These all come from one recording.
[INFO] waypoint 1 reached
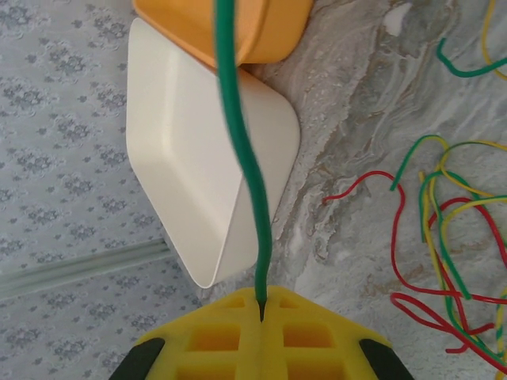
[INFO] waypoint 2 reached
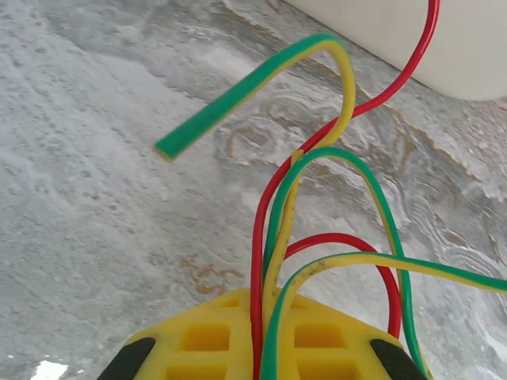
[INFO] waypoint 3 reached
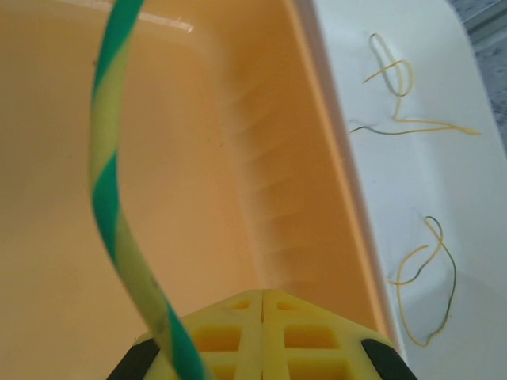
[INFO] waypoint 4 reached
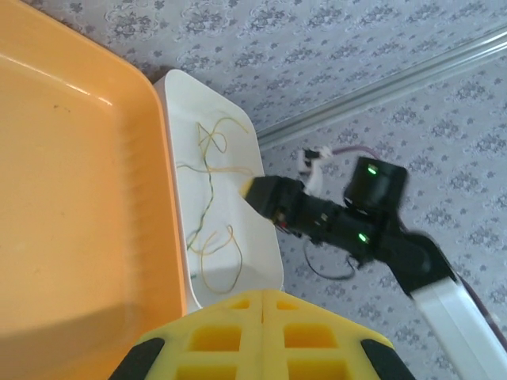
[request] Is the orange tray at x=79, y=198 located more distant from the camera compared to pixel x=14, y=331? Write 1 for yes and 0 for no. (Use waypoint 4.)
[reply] 1
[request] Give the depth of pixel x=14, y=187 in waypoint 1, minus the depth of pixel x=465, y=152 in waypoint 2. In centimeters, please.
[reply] 37.3 cm
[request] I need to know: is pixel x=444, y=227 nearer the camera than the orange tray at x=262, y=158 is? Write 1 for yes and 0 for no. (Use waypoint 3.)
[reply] 0
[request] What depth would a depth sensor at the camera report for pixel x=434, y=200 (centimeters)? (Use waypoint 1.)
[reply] Roughly 21.6 cm
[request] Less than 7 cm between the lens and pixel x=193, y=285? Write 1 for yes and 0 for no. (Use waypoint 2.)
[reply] 0
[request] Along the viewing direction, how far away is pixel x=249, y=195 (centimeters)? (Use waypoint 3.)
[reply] Roughly 21.0 cm
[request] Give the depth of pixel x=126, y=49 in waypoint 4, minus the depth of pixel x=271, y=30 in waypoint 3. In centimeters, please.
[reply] 22.3 cm
